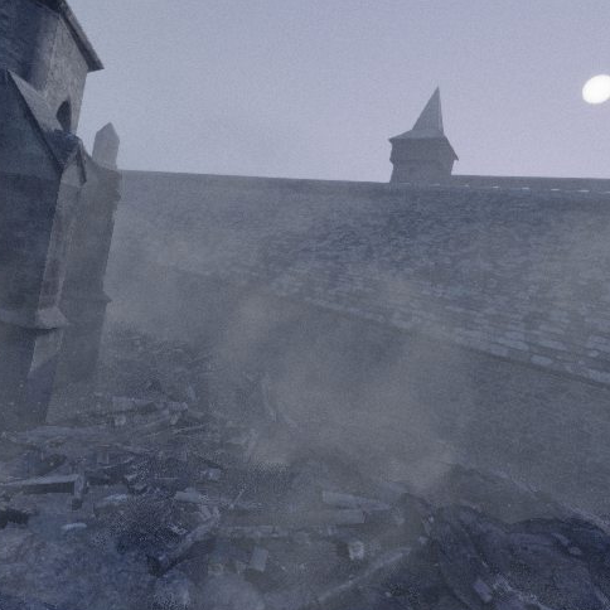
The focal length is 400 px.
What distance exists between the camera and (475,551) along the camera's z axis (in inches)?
239

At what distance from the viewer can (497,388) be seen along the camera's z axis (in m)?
11.3

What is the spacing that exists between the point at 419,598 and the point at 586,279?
10887 millimetres

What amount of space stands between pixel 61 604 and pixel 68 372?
6.16m

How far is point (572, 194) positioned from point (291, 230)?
11.4 metres

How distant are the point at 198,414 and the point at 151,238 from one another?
1536 cm

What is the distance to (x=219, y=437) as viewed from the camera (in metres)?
7.87

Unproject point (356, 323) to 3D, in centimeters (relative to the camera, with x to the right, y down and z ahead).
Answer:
(168, 56, 1366)

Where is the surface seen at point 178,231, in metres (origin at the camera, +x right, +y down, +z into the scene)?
(-6.93, -4.07, 21.48)

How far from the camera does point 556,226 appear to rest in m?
14.6

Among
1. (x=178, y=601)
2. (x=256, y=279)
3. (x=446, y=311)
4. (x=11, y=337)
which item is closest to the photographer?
(x=178, y=601)

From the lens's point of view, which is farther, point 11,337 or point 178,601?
point 11,337

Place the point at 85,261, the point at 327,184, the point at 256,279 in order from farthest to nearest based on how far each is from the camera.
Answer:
the point at 327,184 > the point at 256,279 > the point at 85,261

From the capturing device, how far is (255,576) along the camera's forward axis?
209 inches

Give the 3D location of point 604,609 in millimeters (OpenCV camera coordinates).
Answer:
(4040, 4095, 5913)

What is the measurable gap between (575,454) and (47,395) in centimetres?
1175

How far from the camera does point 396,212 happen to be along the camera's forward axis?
1798 cm

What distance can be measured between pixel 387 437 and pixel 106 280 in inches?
726

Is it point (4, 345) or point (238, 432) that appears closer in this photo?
point (4, 345)

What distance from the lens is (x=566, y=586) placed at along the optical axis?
6120 mm

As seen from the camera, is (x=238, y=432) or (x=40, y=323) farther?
(x=238, y=432)

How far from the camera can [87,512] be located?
19.1 ft

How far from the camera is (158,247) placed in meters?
20.5
